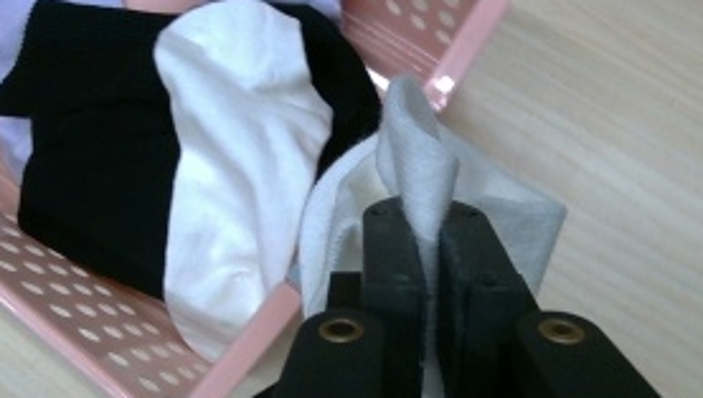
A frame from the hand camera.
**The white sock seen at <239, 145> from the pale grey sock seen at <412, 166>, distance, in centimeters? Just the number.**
14

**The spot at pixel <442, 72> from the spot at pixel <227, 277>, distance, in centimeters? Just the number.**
14

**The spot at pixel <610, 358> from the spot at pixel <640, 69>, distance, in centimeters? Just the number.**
26

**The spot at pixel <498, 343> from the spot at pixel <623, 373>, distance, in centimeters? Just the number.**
2

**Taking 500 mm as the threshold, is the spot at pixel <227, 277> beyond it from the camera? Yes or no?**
No.

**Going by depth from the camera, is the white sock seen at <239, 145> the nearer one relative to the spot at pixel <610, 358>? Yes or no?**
No.

